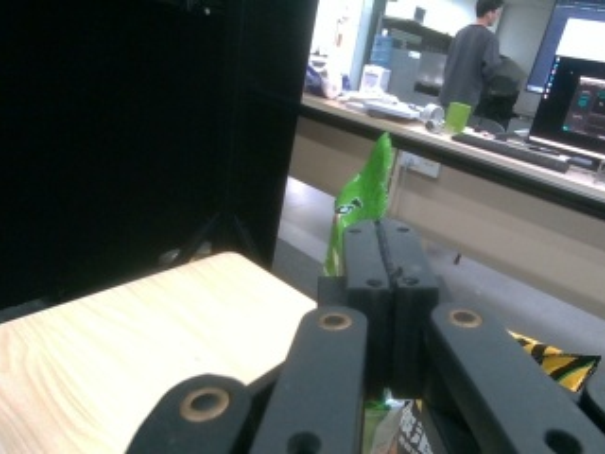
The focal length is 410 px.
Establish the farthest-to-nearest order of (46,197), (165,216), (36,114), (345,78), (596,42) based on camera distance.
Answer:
(596,42) > (345,78) > (165,216) > (46,197) > (36,114)

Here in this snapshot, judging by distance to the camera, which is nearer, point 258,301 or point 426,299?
point 426,299

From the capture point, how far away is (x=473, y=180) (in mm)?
1492

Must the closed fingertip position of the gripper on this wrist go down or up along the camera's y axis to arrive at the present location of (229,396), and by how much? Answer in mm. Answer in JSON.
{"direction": "down", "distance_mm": 17}

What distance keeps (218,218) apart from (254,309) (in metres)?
1.087

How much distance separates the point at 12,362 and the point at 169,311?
170mm

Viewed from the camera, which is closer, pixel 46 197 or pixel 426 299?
pixel 426 299

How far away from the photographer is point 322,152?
1936 millimetres

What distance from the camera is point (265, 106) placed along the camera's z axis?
1414mm

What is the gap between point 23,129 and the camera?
1095 millimetres

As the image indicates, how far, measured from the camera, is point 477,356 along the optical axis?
0.195 ft

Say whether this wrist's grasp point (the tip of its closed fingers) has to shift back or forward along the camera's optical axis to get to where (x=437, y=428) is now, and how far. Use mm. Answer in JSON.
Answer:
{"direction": "back", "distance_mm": 41}

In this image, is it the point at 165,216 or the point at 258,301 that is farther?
the point at 165,216

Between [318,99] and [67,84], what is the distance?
102.5 centimetres

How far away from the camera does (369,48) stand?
449.9cm

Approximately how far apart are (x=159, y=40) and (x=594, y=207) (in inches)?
49.27

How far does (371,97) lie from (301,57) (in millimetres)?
703

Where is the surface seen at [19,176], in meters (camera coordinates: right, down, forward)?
(-0.734, -0.130, 1.133)

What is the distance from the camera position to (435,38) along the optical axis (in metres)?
4.168

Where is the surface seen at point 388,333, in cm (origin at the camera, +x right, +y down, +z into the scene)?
(1.7, 2.1, 8.1)

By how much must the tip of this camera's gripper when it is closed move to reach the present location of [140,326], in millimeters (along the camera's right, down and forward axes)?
(-221, 118, 424)

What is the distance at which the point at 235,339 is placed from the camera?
0.535 metres

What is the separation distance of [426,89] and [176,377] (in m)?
4.393

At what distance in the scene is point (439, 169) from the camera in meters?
1.572

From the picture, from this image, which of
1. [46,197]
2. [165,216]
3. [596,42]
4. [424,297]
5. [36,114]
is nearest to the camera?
[424,297]

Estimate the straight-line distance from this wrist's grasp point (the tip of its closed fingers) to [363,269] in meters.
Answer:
0.026

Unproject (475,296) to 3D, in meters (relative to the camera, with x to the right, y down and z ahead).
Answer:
(0.856, 0.342, 1.966)
